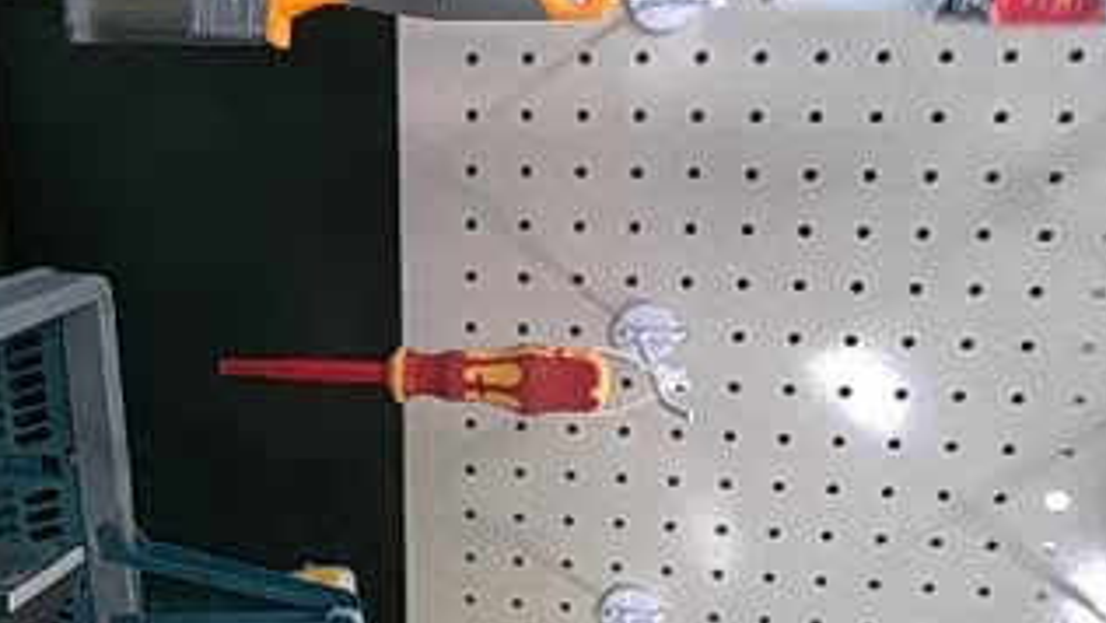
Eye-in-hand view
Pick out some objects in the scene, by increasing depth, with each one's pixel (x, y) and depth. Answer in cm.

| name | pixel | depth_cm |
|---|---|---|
| red screwdriver | [519, 379] | 33.9 |
| white pegboard hook | [645, 334] | 41.1 |

